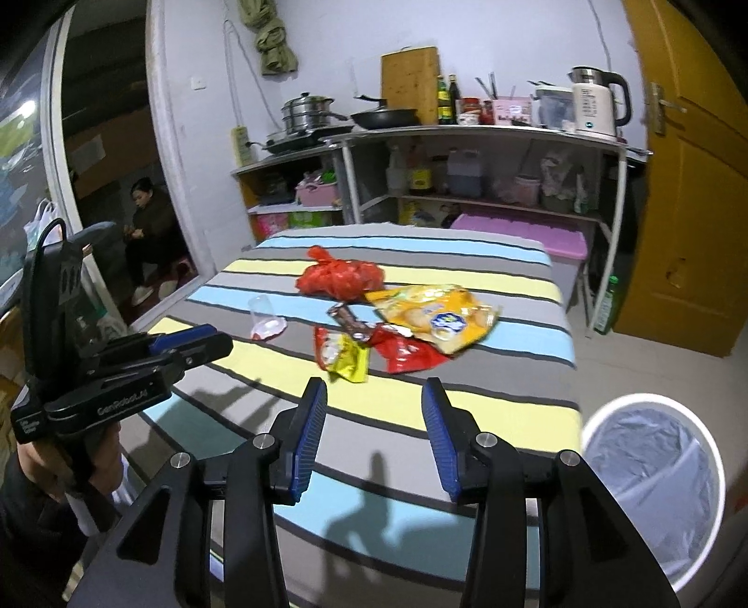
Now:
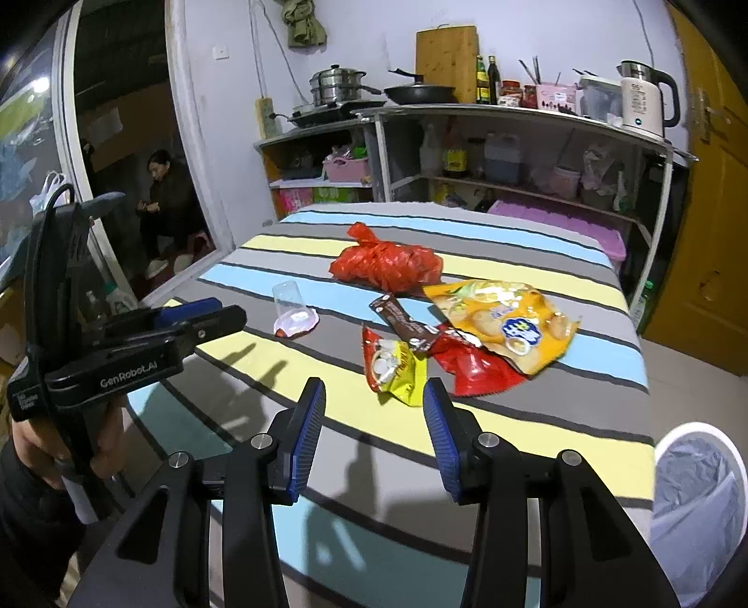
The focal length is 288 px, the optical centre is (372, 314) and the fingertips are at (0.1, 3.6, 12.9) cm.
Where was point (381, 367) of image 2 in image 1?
[328, 352]
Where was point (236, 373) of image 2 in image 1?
[222, 371]
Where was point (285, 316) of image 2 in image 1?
[260, 324]
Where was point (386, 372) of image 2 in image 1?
[331, 356]
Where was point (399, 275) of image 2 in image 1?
[347, 286]
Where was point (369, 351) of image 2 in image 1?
[319, 342]
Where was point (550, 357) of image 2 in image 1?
[472, 340]
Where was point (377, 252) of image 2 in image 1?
[331, 269]
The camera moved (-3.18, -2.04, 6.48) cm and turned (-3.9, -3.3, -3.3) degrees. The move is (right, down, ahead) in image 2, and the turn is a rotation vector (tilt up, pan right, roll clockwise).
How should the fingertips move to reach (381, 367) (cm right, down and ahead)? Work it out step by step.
In image 1: (328, 352)
Lens distortion: small
Without the rotation = (328, 352) rotated by (3.9, 3.3, 3.3) degrees = (344, 330)
Shift in x = 344 - 381 = -37 px
Pixels from centre = 344 - 372 = -28 px
Depth = (focal length * move right - pixels from centre * move ahead) / shift = (288 * (-3.18) - (-28) * 6.48) / (-37) = (-915.84 - (-181.44)) / (-37) = -734.4 / (-37) = 19.8 cm
Right of the camera = (x - centre x) * depth / focal length = (381 - 372) * 19.8 / 288 = 0.6 cm
Down from the camera = (y - centre y) * depth / focal length = (367 - 314) * 19.8 / 288 = 3.6 cm
Offset = (right, down, depth) - fingertips = (0.6, 3.6, 19.8) - (0.1, 3.6, 12.9) = (0.5, 0.0, 6.9) cm
Would closing now pinch that exact spot? no
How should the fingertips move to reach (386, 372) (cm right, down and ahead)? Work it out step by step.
In image 1: (331, 356)
Lens distortion: small
Without the rotation = (331, 356) rotated by (3.9, 3.3, 3.3) degrees = (346, 334)
Shift in x = 346 - 386 = -40 px
Pixels from centre = 346 - 372 = -26 px
Depth = (focal length * move right - pixels from centre * move ahead) / shift = (288 * (-3.18) - (-26) * 6.48) / (-40) = (-915.84 - (-168.48)) / (-40) = -747.36 / (-40) = 18.7 cm
Right of the camera = (x - centre x) * depth / focal length = (386 - 372) * 18.7 / 288 = 0.9 cm
Down from the camera = (y - centre y) * depth / focal length = (372 - 314) * 18.7 / 288 = 3.8 cm
Offset = (right, down, depth) - fingertips = (0.9, 3.8, 18.7) - (0.1, 3.6, 12.9) = (0.8, 0.2, 5.8) cm
Would closing now pinch that exact spot? no
